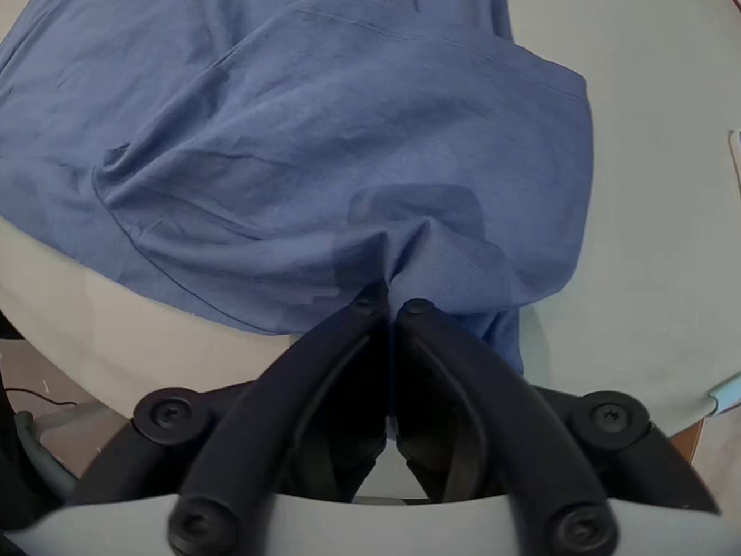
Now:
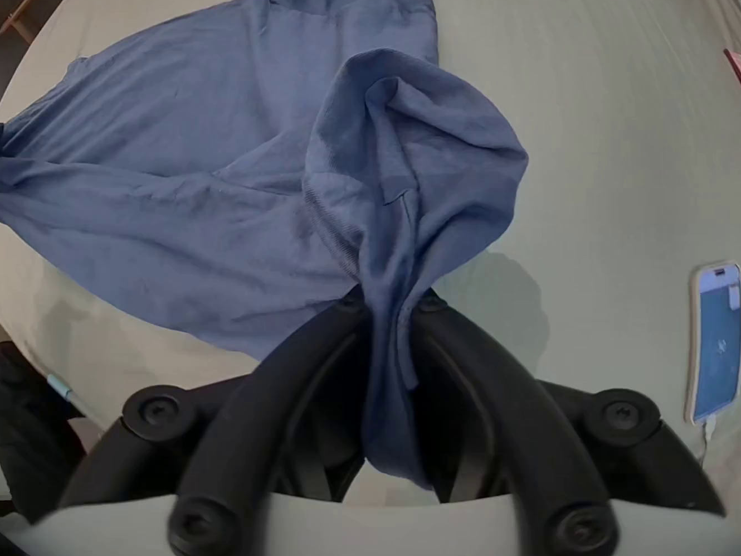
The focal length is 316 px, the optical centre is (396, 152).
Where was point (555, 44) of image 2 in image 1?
out of view
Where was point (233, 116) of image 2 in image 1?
out of view
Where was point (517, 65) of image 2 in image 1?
out of view
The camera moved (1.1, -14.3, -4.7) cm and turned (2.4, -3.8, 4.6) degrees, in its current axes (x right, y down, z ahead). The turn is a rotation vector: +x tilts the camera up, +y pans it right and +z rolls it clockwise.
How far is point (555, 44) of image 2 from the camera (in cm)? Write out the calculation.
Same point in image 1: out of view, so can't triangulate
Depth ≈ 30.0 cm
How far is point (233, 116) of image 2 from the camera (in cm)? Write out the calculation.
Same point in image 1: out of view, so can't triangulate
Depth ≈ 28.4 cm
